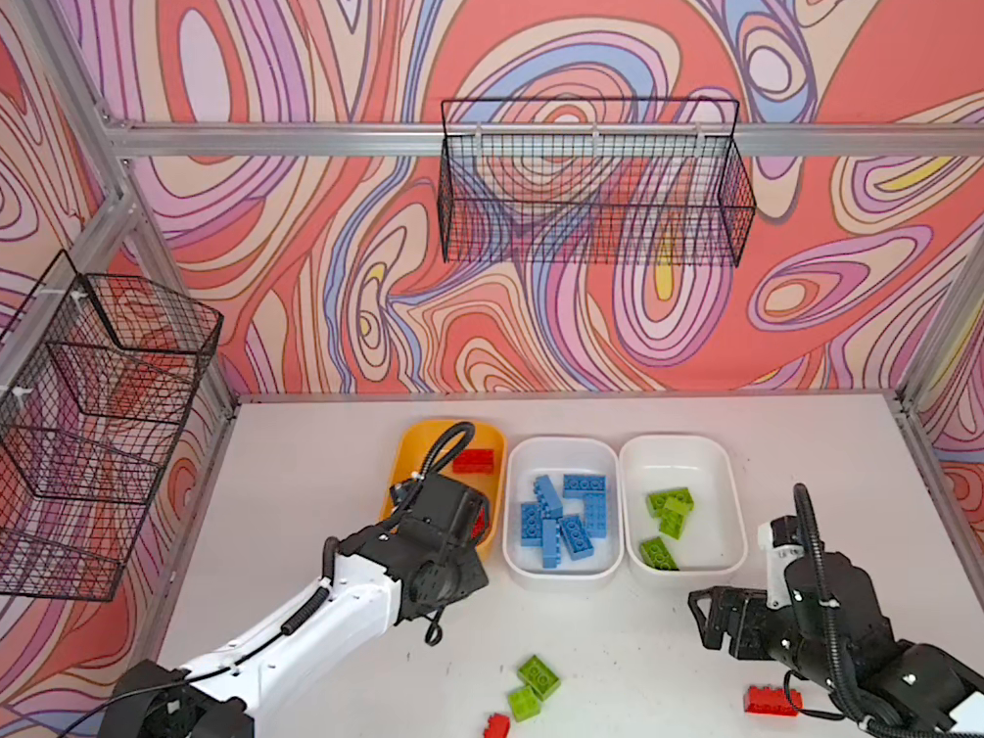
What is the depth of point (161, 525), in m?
1.074
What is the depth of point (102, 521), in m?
0.775
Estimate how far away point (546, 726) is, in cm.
88.1
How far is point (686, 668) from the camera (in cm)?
92.2
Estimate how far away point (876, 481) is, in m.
1.141
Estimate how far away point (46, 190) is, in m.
0.837
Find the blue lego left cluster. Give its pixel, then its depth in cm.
(531, 517), 105.0 cm
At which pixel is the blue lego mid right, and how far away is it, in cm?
(573, 485), 108.8 cm
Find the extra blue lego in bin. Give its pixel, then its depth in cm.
(597, 506), 107.8 cm
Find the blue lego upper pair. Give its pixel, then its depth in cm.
(548, 496), 107.8 cm
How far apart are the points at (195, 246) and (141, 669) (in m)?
0.791
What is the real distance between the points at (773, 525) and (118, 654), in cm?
85.8
